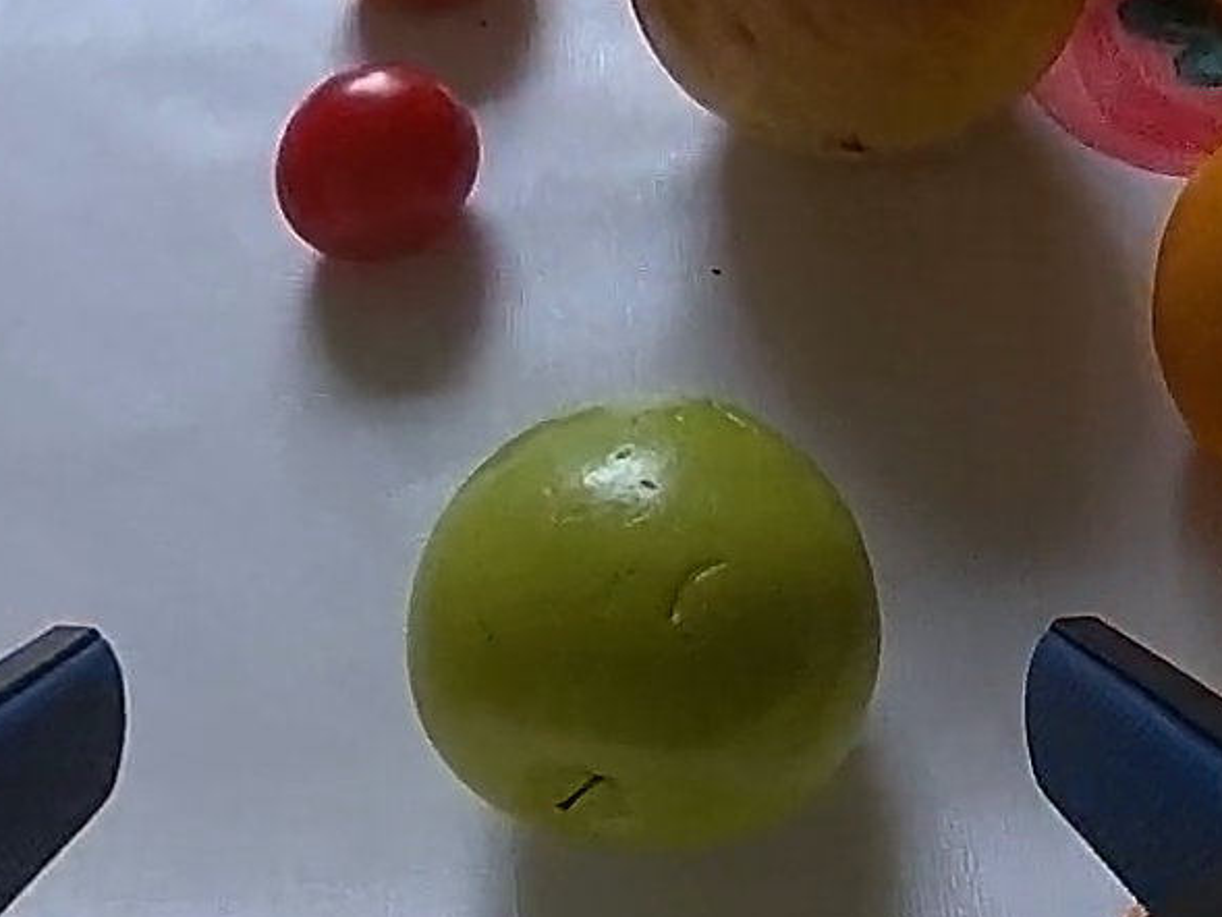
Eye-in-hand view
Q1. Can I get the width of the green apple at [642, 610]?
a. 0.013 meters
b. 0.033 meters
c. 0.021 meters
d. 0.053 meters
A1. d.

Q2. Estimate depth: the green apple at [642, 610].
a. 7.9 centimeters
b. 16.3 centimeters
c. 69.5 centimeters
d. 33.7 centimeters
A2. b.

